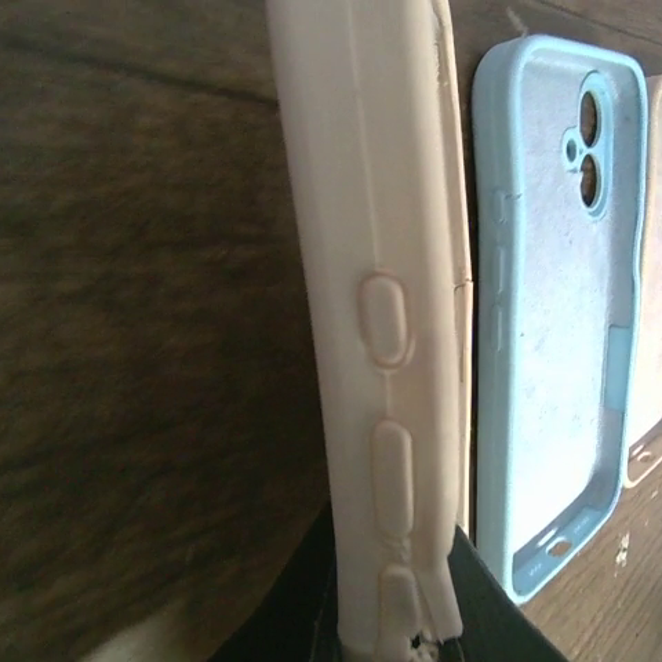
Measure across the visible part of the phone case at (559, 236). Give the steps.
True size ≈ 15.2 cm
Opposite edges: (559, 39), (559, 567)
Size in the image = 567 − 39 = 528 px
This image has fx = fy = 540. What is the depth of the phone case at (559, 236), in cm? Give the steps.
Depth = focal length × true size / size in the image = 540 × 15.2 / 528 = 15.5 cm
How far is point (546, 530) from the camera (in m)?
0.177
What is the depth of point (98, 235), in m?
0.070
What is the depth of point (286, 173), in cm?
8.9
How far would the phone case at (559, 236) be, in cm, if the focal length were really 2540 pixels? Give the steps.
Depth = focal length × true size / size in the image = 2540 × 15.2 / 528 = 73.1 cm
